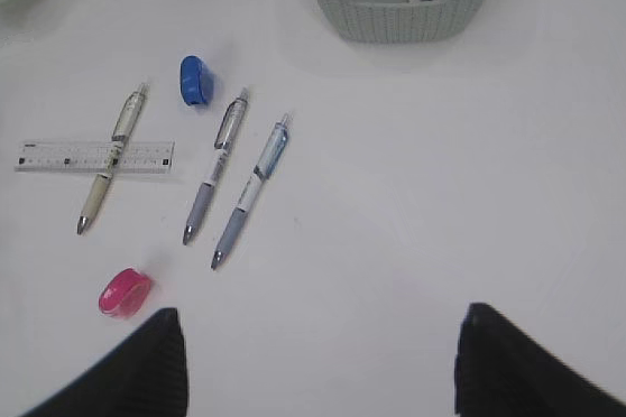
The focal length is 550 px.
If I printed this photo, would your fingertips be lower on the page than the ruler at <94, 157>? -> Yes.
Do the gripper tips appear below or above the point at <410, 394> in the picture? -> In the picture, the gripper tips are above the point at <410, 394>.
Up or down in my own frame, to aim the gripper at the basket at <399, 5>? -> For pointing at the basket at <399, 5>, the required vertical shift in the gripper's own frame is up.
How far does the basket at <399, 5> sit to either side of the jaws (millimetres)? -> With respect to the gripper tips, the lateral displacement of the basket at <399, 5> is 69 millimetres right.
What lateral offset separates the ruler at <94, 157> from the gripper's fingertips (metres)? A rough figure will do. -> The side-to-side move that centers the gripper on the ruler at <94, 157> is 0.20 metres left.
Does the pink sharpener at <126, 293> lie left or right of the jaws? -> The side of the gripper that the pink sharpener at <126, 293> is on is the left.
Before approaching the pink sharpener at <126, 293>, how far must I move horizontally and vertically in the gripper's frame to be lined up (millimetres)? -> To line the gripper up with the pink sharpener at <126, 293> in its own frame, it should move 149 millimetres left and 173 millimetres down.
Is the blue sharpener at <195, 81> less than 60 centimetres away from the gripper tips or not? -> yes
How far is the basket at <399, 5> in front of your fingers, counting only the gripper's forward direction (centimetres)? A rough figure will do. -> Counting only the direction the gripper points, the basket at <399, 5> is ahead of the jaw tips by 34 centimetres.
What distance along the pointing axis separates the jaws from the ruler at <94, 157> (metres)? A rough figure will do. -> Looking down the gripper's axis, the fingertips are behind the ruler at <94, 157> by 0.38 metres.
